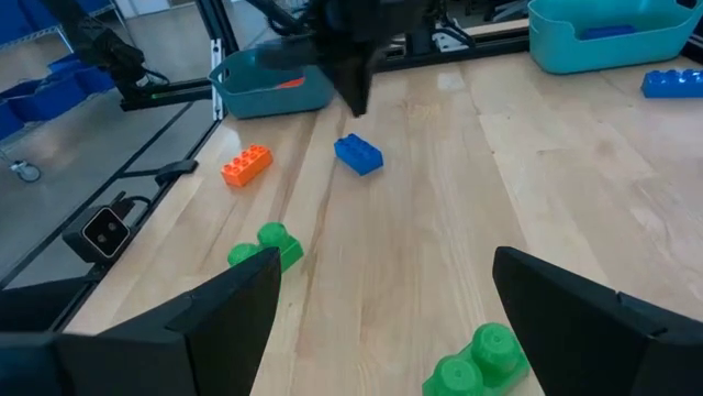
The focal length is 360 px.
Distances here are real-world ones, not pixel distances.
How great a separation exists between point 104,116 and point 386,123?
12.361 feet

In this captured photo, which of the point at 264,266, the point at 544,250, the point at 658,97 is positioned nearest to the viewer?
the point at 264,266

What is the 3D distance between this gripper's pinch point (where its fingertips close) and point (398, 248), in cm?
21.0

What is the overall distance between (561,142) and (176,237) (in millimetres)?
436

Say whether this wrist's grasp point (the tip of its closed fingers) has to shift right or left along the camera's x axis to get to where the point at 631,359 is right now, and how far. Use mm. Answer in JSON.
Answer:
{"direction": "right", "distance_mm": 37}

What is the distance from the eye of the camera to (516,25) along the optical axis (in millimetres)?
659

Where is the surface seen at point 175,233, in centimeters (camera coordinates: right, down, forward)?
(-19.7, 3.6, 39.1)

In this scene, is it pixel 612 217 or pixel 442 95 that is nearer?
pixel 612 217

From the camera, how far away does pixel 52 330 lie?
31.3 cm

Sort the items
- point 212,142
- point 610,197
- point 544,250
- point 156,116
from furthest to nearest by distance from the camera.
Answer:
point 156,116 > point 212,142 > point 610,197 > point 544,250

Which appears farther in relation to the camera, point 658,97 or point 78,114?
point 78,114

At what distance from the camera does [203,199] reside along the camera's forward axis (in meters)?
0.433

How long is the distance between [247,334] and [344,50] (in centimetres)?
30.1

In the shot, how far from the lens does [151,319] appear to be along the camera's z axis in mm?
62

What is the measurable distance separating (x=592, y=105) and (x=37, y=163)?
3629 millimetres

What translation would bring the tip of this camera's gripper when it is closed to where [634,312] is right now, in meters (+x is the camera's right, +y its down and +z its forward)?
(0.041, 0.002, -0.045)

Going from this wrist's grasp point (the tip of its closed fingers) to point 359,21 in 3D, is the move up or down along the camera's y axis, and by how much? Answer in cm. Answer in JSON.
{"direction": "up", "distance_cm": 17.8}

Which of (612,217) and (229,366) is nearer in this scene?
(229,366)

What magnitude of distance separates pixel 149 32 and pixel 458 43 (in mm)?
4526

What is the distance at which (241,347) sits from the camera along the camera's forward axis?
7.8 centimetres

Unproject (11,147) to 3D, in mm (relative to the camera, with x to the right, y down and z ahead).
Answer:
(-2854, -442, 2942)

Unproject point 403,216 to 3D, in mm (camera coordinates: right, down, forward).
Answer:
(49, 15, 347)

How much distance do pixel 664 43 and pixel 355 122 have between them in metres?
0.421

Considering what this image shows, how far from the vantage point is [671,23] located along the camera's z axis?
1.632 ft

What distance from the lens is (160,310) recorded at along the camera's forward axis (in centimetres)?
6.6

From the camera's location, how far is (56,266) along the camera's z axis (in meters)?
1.749

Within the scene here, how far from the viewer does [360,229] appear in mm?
343
